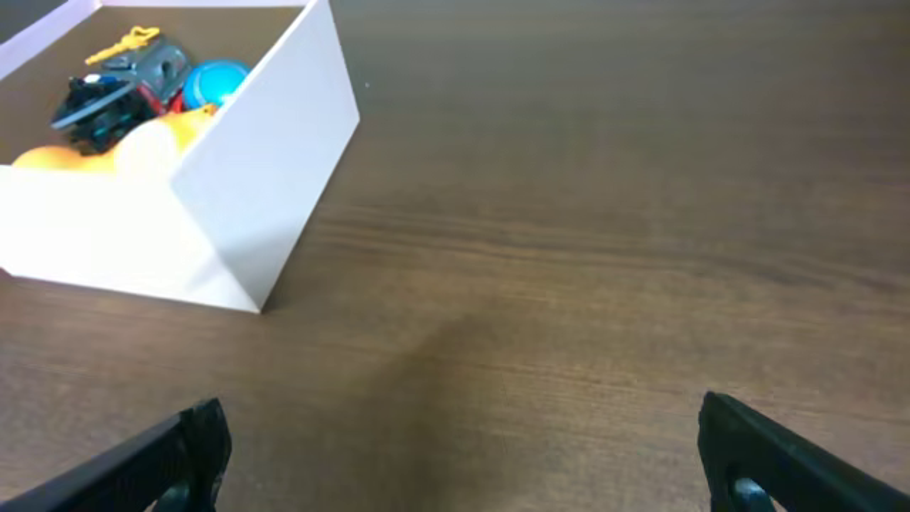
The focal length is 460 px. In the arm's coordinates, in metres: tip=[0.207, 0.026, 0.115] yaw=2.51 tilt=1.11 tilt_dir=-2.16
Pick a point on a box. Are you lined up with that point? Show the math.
Box: pixel (181, 233)
Where the gripper would land if lowered vertically: below the picture
Offset right in the picture ≈ -0.135 m
Offset up in the picture ≈ 0.112 m
Picture right, in the arm's axes = (cos(yaw), sin(yaw)) = (cos(2.51), sin(2.51)) = (-0.807, 0.590)
Picture up, in the arm's axes = (-sin(yaw), cos(yaw)) = (-0.590, -0.807)
Move = offset right × picture right + offset up × picture up = -0.135 × (-0.807, 0.590) + 0.112 × (-0.590, -0.807) = (0.043, -0.170) m
Goal = tip + move = (0.207, 0.026) + (0.043, -0.170) = (0.250, -0.144) m
Distance to move = √(0.043² + (-0.170)²) = 0.175 m
Lined up (within 0.02 m)? 0.175 ≥ 0.02, so no
